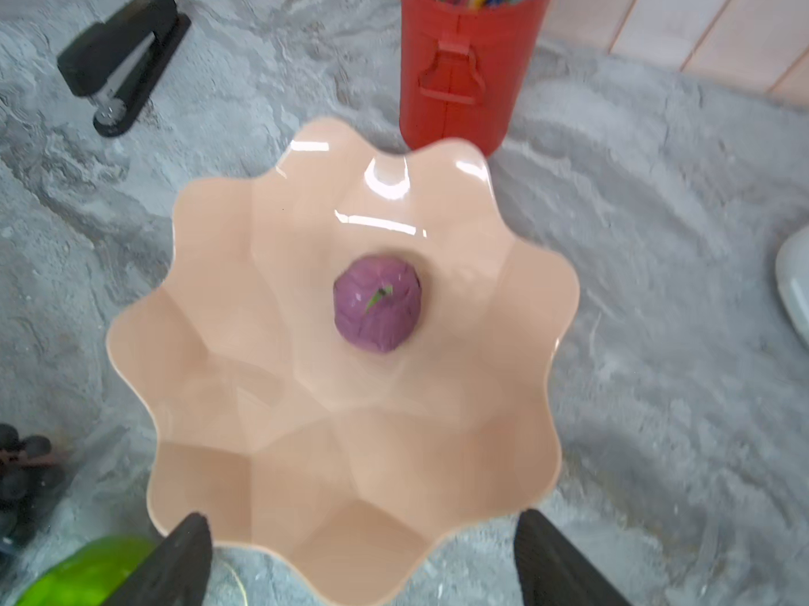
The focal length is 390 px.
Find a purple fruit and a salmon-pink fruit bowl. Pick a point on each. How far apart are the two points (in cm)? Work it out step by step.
Purple fruit: at (376, 291), depth ≈ 22.0 cm
Salmon-pink fruit bowl: at (338, 452), depth ≈ 22.7 cm
Gap across the image ≈ 9.1 cm
Depth gap = 22.7 − 22.0 = 0.7 cm
Distance = √(gap across the image² + depth gap²) = √(9.1² + 0.7²) = 9.1 cm
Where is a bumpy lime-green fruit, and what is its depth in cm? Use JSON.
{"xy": [58, 602], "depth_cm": 17.6}
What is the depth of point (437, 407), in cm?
22.5
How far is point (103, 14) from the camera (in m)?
0.42
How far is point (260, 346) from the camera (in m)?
0.27
